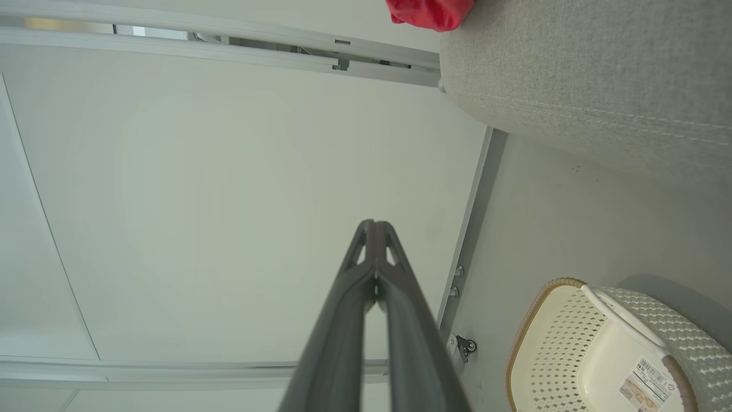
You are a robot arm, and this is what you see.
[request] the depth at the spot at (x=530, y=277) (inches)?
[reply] Around 26.0 in.
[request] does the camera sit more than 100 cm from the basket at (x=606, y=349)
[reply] Nope.
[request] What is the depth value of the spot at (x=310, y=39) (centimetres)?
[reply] Maybe 62.7 cm.
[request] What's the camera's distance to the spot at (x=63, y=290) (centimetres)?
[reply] About 78.1 cm.
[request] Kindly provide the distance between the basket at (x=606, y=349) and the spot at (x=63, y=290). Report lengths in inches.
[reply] approx 52.6 in
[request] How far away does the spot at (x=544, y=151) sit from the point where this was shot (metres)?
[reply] Depth: 0.636 m.
